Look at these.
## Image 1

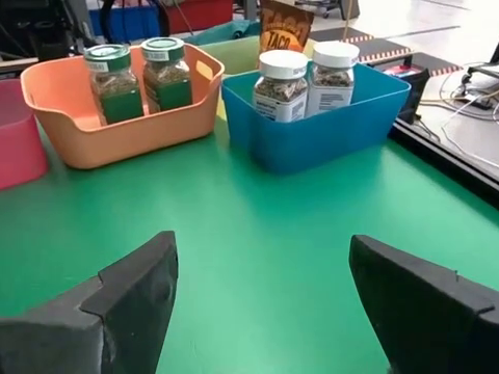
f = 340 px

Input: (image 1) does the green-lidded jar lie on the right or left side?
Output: left
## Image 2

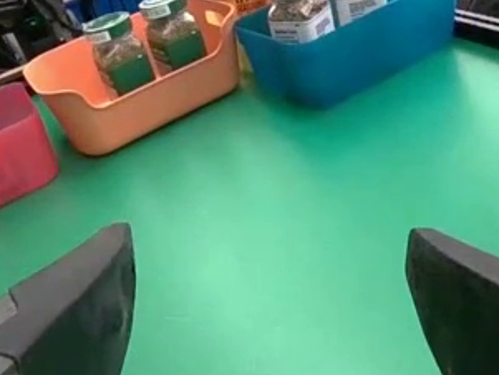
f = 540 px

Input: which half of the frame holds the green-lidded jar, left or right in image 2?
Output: left
